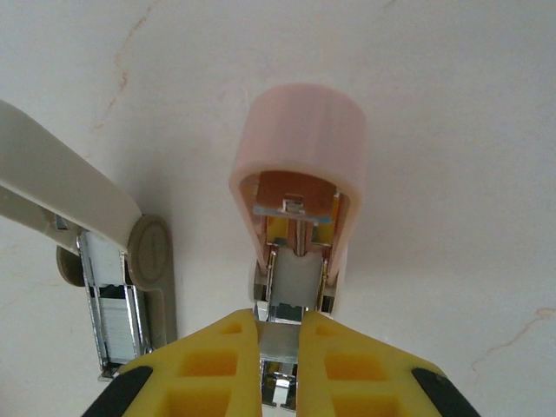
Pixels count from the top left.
So is the pink stapler at pixel x=300, y=130 further from the camera than 90 millimetres, would you say? Yes or no?
no

closer one? the surface at x=261, y=297 / the surface at x=49, y=35
Should be the surface at x=261, y=297.

Would you say the surface at x=43, y=20 lies more than 50 millimetres from where the camera is? Yes or no?
yes

Is the surface at x=201, y=125 more in the foreground than the surface at x=23, y=394? Yes or no?
yes

Estimate the distance that separates the surface at x=129, y=278 and the pink stapler at pixel x=300, y=130. A rough figure will do.
Around 83 millimetres, point to point.

Find the depth of the surface at x=378, y=264. A rough figure will do.
Estimated at 117 millimetres.

Depth of the surface at x=129, y=278 from the viewer? A rough figure will do.
That's 108 millimetres.

Please estimate how far the surface at x=261, y=297 lies from the surface at x=201, y=125. A rough figure will do.
roughly 63 millimetres

